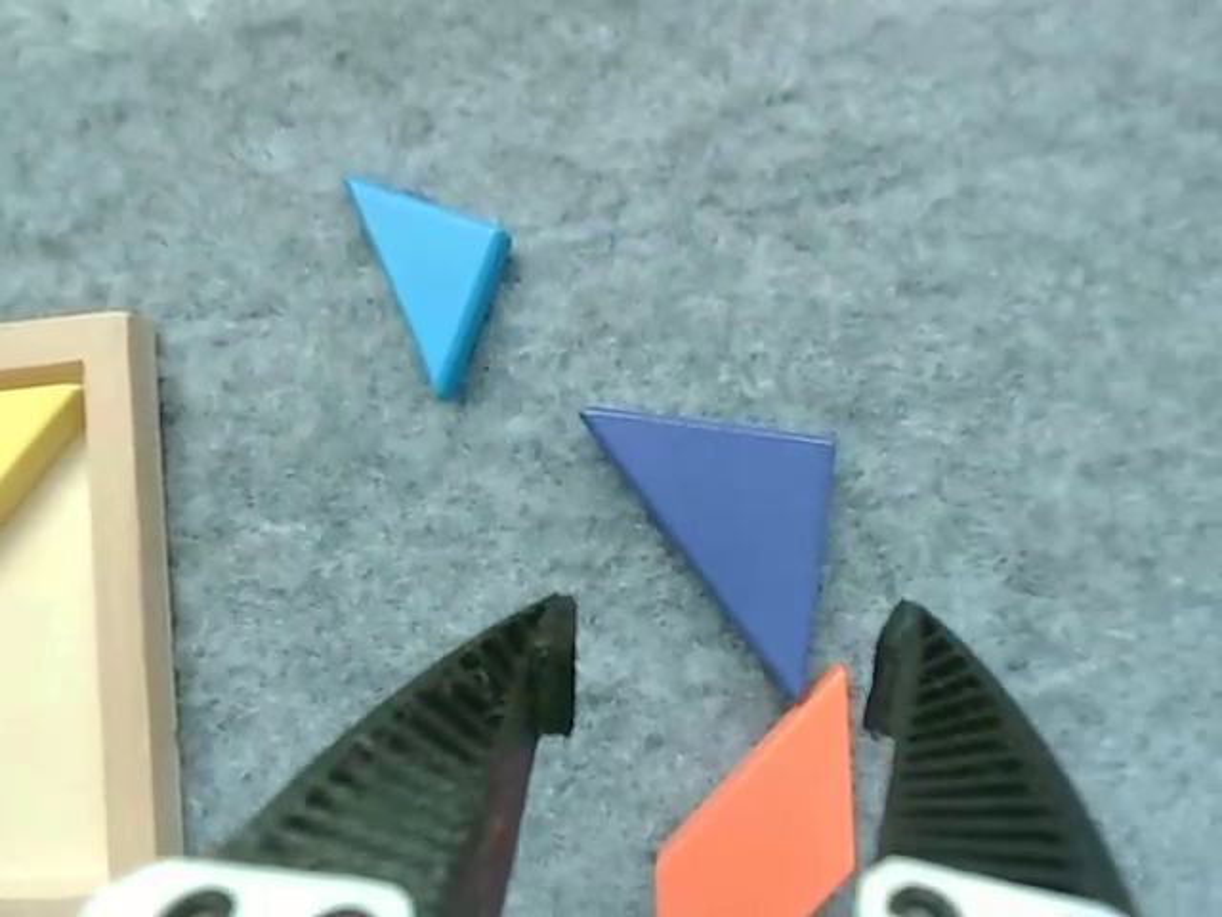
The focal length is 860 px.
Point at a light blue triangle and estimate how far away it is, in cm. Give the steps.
Location: (434, 268)
Endpoints: (394, 291), (511, 240)
Size in pixels = sqrt((511 - 394)^2 + (291 - 240)^2) = 128 px
Actual size ≈ 2.4 cm
Depth = focal length * actual size / size in pixels = 860 * 2.4 / 128 = 16.1 cm
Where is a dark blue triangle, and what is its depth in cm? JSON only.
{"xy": [737, 505], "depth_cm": 15.4}
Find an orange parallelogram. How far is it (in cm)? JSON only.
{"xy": [774, 812], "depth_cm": 15.1}
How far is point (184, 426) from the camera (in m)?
0.18
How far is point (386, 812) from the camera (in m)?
0.09
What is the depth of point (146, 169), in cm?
18.0
